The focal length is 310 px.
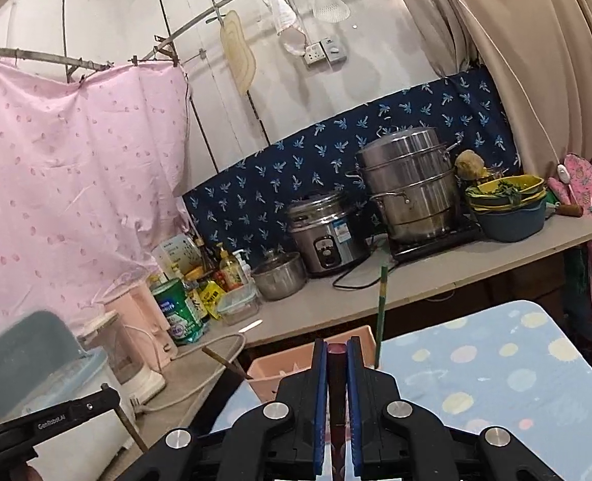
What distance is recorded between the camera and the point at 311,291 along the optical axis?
1.01 meters

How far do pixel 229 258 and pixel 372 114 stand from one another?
804mm

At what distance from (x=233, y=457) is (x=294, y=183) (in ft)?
4.15

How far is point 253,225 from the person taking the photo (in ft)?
4.61

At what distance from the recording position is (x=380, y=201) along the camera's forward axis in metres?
0.90

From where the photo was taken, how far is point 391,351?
567 mm

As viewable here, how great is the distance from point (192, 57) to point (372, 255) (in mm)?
1294

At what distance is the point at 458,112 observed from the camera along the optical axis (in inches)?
41.03

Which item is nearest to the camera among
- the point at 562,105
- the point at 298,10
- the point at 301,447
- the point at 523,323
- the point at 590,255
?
the point at 301,447

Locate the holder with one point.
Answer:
(270, 377)

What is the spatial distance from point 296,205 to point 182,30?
3.293 ft

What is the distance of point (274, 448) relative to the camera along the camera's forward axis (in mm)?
63

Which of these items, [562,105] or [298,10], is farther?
[298,10]

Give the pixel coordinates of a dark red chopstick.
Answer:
(337,478)

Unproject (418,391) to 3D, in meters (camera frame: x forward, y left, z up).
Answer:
(0.425, -0.187, -0.235)

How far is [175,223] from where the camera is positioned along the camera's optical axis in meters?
1.36

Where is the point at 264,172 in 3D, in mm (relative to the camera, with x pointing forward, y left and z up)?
(1307, 137, 284)

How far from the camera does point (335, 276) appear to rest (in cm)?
103.6

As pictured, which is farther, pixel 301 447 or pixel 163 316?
pixel 163 316
